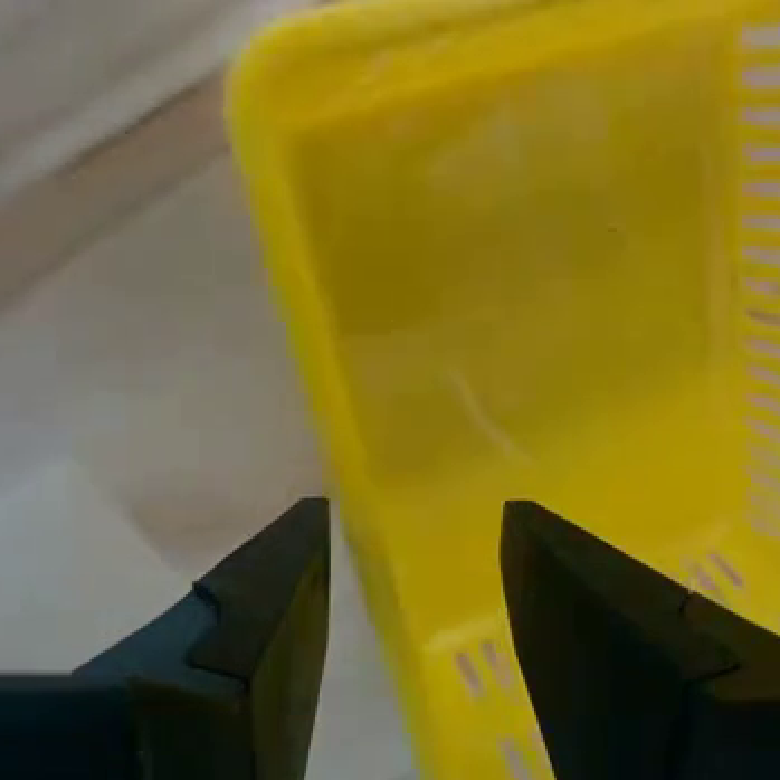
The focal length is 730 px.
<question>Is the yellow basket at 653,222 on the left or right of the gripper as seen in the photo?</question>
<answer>It's right for the yellow basket at 653,222.</answer>
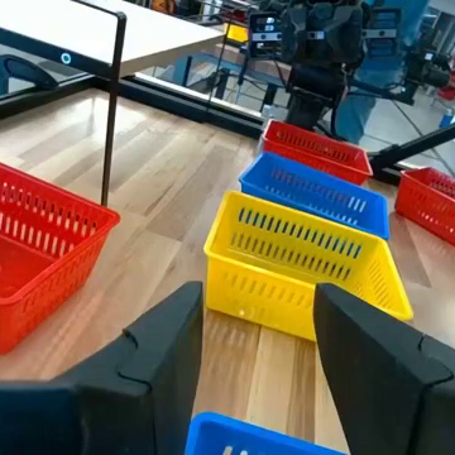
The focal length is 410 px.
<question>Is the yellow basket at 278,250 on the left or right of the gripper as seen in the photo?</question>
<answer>It's right for the yellow basket at 278,250.</answer>
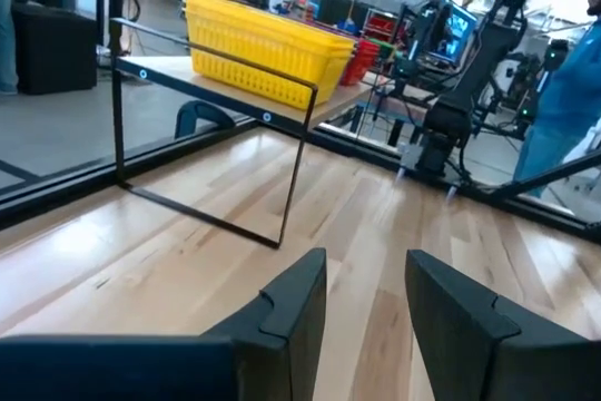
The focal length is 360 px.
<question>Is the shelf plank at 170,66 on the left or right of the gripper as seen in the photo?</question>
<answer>It's left for the shelf plank at 170,66.</answer>
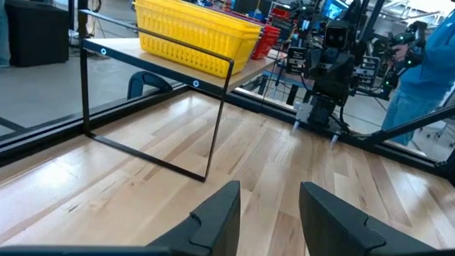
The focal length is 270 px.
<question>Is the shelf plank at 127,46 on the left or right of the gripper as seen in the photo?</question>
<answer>It's left for the shelf plank at 127,46.</answer>
